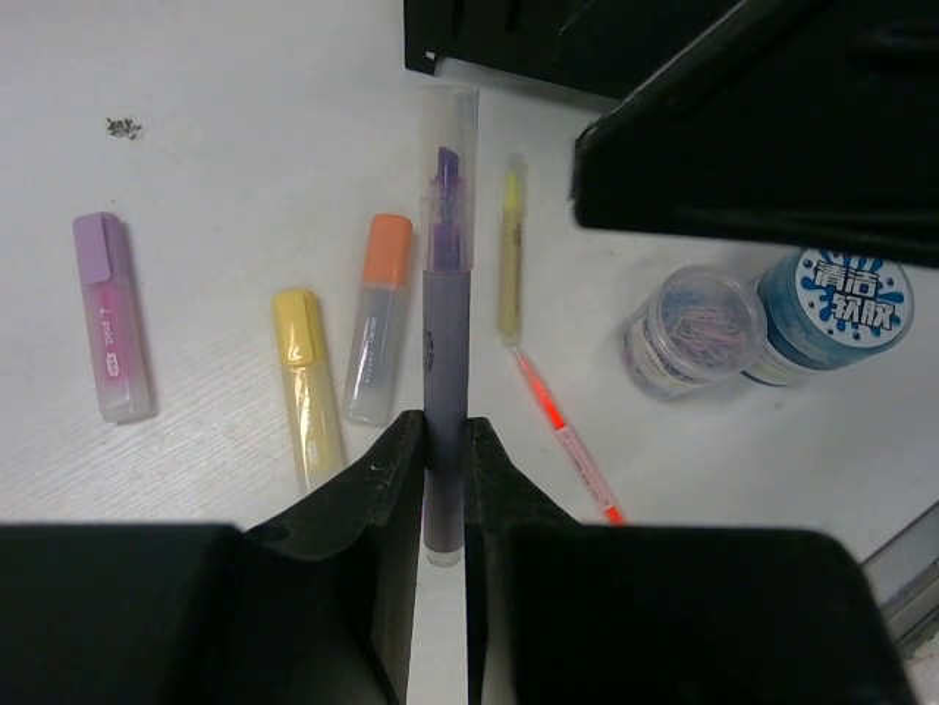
If the pink highlighter seen at column 109, row 309 started tipping sideways toward the yellow highlighter seen at column 301, row 341, which side of the pink highlighter seen at column 109, row 309, right or left as the camera sees it, would need a brace? Answer in JSON.
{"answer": "right"}
Which side of the pink highlighter seen at column 109, row 309 would I tap, left or right as seen in the image, to move it closer to the yellow highlighter seen at column 301, row 341? Answer in JSON.
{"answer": "left"}
